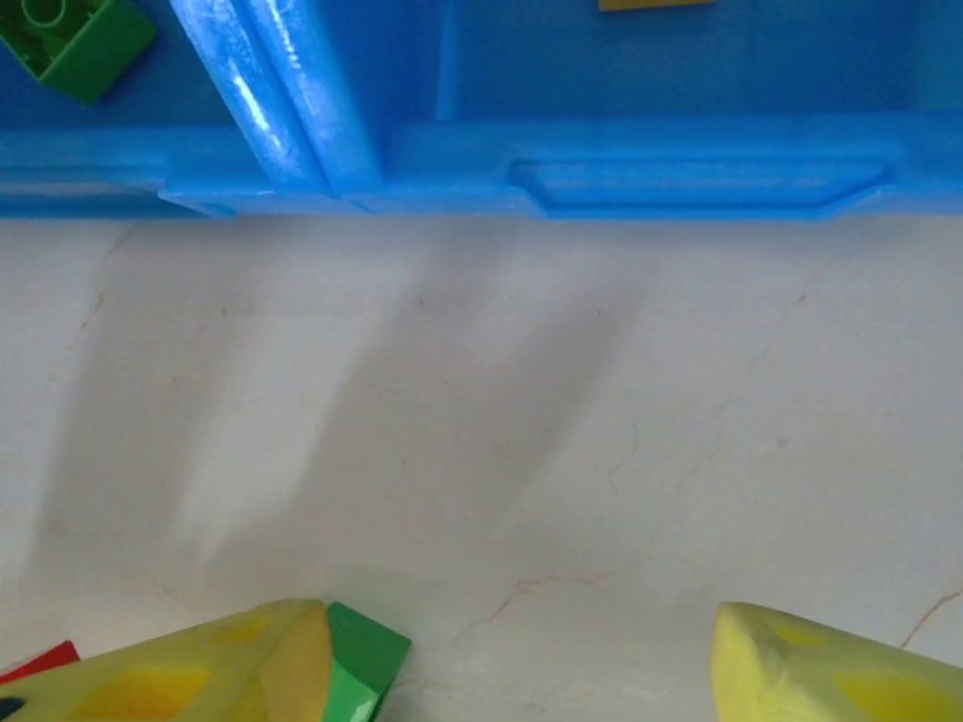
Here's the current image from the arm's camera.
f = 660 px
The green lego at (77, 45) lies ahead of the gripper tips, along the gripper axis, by 129 millimeters.
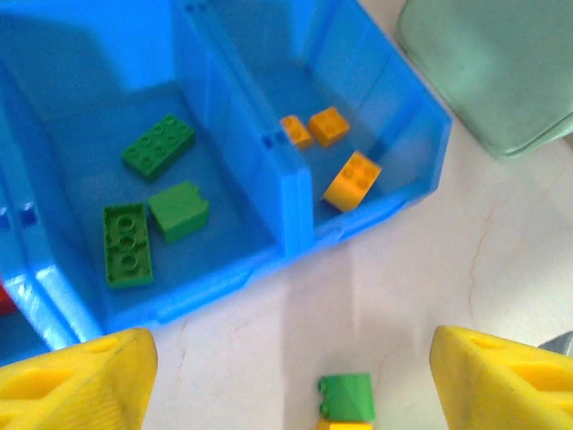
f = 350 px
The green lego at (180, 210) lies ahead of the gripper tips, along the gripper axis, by 185 millimeters.
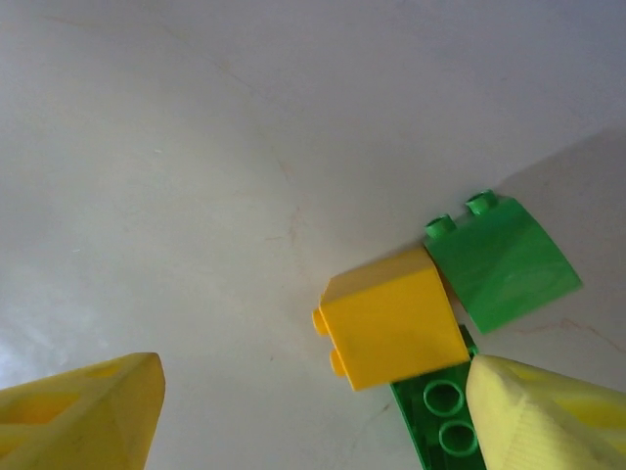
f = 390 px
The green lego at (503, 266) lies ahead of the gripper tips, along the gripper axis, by 29 millimeters.
